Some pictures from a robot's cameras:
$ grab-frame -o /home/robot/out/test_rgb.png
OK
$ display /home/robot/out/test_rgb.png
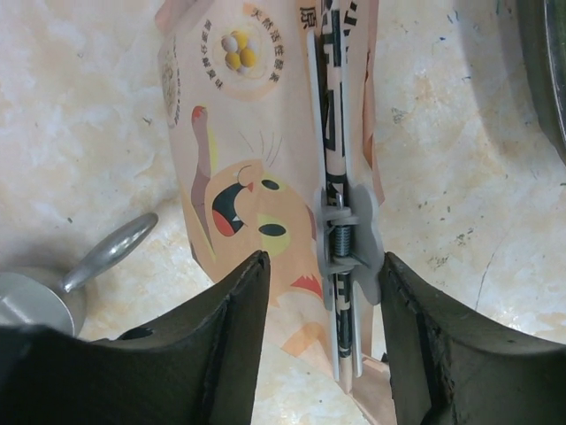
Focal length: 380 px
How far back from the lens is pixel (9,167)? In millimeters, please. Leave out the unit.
317
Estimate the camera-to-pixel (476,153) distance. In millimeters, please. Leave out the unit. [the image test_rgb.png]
286
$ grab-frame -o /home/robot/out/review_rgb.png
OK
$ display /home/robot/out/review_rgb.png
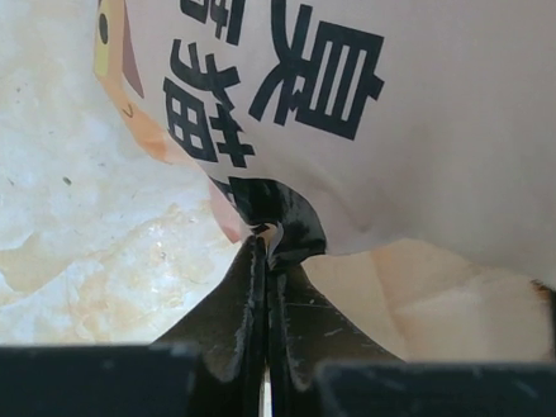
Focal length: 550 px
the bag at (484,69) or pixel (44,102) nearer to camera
bag at (484,69)
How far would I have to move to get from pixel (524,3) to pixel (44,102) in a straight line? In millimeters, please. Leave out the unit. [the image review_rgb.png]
231
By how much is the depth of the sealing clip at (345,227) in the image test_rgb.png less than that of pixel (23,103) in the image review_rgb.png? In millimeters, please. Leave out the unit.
115
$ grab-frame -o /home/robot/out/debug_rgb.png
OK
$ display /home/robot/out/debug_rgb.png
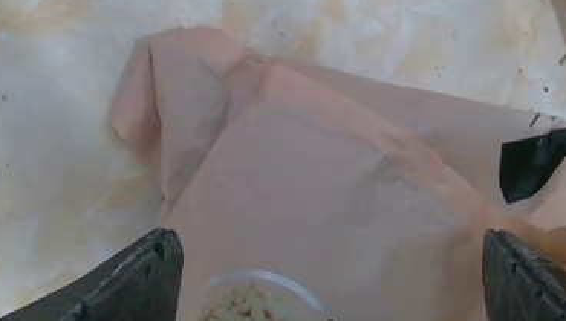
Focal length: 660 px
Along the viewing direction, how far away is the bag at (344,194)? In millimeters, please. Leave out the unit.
167
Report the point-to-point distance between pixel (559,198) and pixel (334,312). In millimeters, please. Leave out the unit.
62
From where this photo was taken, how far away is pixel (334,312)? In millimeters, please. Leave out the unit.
167
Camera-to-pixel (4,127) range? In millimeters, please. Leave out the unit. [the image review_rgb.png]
259
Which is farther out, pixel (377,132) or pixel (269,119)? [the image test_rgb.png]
pixel (377,132)
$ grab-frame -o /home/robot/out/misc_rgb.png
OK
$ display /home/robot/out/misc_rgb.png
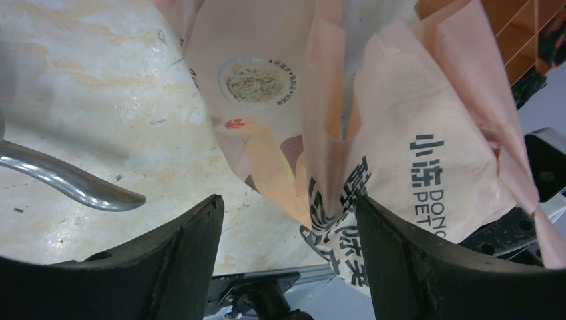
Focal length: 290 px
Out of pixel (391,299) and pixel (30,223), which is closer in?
pixel (391,299)
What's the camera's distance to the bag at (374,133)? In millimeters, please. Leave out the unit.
138
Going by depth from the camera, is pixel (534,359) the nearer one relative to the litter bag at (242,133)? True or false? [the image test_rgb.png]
true
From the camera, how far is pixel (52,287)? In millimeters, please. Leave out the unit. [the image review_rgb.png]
286
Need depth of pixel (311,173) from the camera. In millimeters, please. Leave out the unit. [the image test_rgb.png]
178
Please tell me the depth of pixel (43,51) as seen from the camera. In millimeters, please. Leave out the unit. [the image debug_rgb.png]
183
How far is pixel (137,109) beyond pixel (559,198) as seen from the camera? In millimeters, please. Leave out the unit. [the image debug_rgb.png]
43
